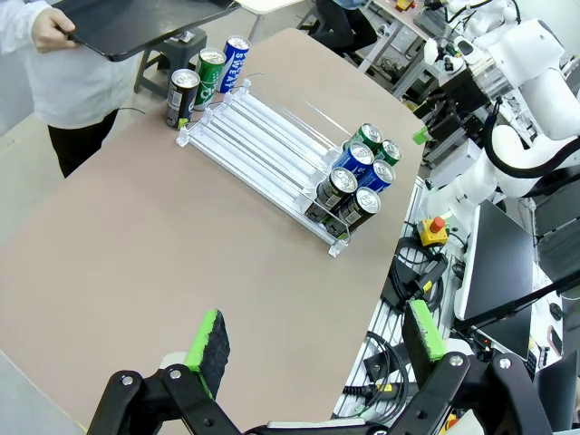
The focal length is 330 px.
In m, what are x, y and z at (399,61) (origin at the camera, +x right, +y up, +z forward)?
(1.305, 1.902, 3.435)

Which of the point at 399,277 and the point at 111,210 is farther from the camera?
the point at 399,277

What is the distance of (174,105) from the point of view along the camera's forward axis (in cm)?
54.9

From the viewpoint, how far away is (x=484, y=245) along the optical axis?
101.8 cm

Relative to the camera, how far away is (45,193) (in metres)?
1.225

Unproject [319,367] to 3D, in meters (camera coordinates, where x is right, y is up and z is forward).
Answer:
(0.050, -0.245, 0.511)

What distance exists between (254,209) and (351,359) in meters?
0.323

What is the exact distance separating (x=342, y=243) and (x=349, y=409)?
0.371 meters

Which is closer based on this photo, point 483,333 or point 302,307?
point 302,307

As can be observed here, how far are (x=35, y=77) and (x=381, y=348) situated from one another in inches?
40.79

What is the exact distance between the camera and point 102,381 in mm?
365

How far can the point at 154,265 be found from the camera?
474 millimetres

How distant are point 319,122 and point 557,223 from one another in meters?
3.643

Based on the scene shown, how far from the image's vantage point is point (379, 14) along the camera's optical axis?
9.722 feet

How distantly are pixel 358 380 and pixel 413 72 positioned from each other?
80.81 inches

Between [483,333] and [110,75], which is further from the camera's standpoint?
[483,333]

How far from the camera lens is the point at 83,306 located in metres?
0.399

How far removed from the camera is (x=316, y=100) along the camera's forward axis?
0.838 metres

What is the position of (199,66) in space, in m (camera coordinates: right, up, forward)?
(-0.170, 0.292, 0.559)

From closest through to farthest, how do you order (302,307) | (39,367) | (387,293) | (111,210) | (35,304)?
1. (39,367)
2. (35,304)
3. (111,210)
4. (302,307)
5. (387,293)

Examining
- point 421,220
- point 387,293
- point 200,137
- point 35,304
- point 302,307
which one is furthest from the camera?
point 421,220

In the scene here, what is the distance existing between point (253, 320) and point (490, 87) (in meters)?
0.551

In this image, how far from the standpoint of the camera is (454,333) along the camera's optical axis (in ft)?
2.693
